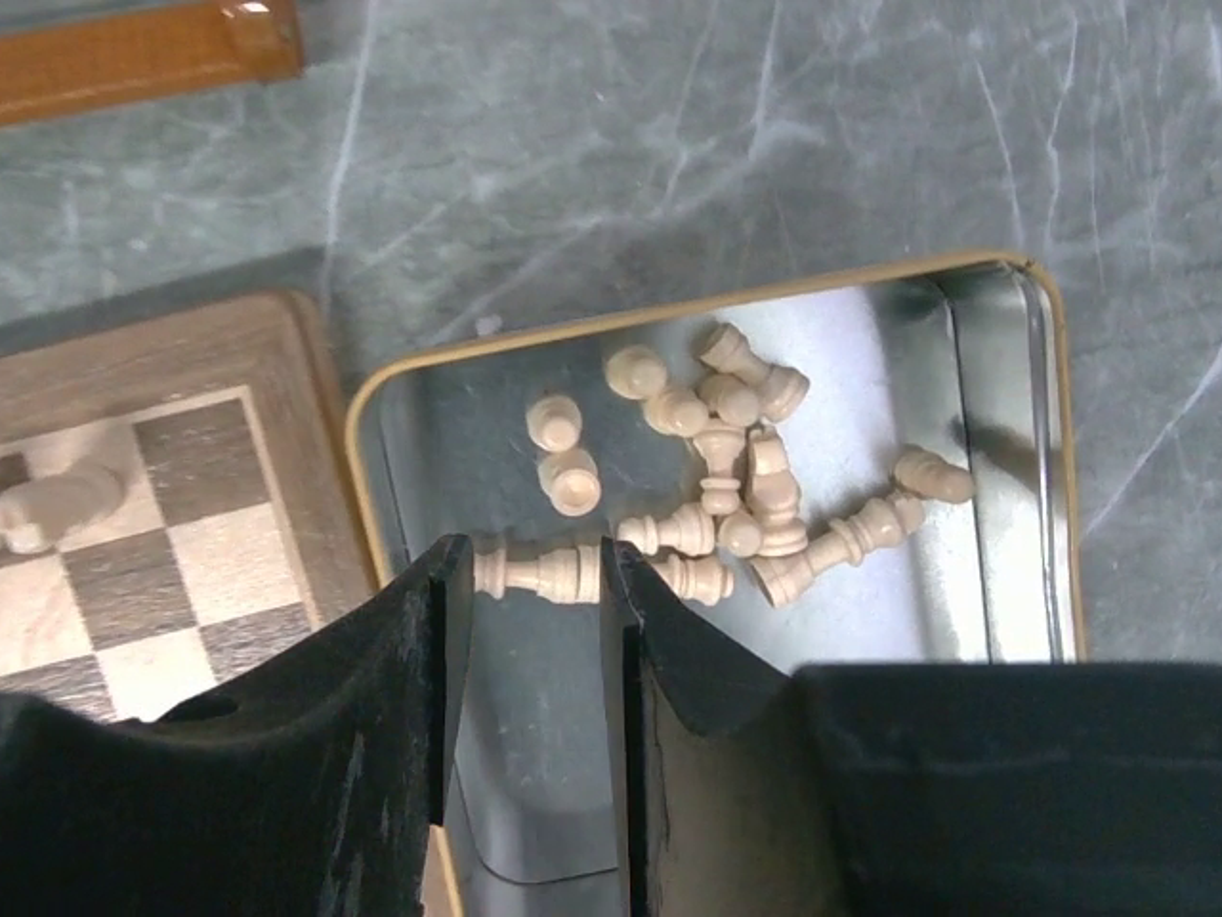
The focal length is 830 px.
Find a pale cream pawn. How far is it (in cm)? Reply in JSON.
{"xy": [881, 526], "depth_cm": 25.2}
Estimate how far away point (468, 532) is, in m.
0.26
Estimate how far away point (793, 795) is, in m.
0.04
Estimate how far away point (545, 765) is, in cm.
27.3
